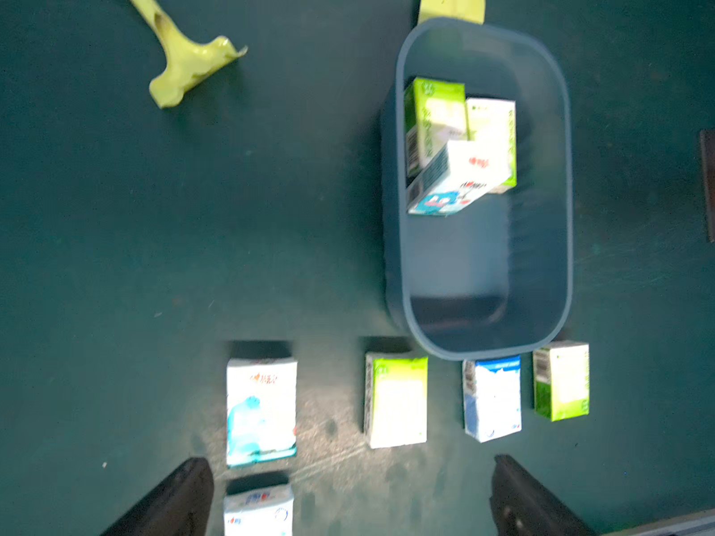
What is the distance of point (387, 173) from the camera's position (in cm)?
25.4

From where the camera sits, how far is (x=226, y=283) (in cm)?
24.2

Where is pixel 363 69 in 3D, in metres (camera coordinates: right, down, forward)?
(0.004, -0.167, 0.282)

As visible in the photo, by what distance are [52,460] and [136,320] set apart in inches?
4.23

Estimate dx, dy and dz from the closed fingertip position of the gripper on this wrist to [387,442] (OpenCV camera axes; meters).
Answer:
(0.027, 0.085, 0.159)

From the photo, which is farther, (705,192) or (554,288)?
(705,192)

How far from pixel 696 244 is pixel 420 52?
46.0cm

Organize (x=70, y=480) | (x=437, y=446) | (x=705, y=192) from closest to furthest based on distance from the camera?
1. (x=70, y=480)
2. (x=437, y=446)
3. (x=705, y=192)

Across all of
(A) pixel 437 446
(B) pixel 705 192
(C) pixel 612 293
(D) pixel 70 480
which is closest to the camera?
(D) pixel 70 480

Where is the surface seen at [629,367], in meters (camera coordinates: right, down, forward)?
(0.340, 0.117, 0.374)

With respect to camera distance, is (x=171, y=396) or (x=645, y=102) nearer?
(x=171, y=396)

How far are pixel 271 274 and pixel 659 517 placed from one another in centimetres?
57.9

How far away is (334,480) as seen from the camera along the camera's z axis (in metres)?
0.262

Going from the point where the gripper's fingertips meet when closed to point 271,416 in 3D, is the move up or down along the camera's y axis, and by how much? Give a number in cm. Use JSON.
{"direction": "down", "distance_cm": 5.0}

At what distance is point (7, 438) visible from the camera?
19.7 cm

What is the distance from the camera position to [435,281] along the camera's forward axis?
0.295m

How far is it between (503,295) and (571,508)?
0.259 m

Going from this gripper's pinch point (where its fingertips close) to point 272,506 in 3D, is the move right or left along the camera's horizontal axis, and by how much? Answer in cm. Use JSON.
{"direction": "left", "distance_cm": 6.4}

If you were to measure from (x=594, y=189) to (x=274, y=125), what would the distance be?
36.5 centimetres

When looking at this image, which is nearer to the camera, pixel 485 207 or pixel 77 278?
pixel 77 278

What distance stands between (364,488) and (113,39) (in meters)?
0.398

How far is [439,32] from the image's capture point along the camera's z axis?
0.774 feet

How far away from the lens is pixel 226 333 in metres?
0.240

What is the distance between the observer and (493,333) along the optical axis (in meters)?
0.275

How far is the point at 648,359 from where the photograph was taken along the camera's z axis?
15.14 inches

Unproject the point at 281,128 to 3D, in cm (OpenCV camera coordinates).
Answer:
(-6.5, -10.9, 25.9)

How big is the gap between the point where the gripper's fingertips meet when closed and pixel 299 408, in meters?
0.181
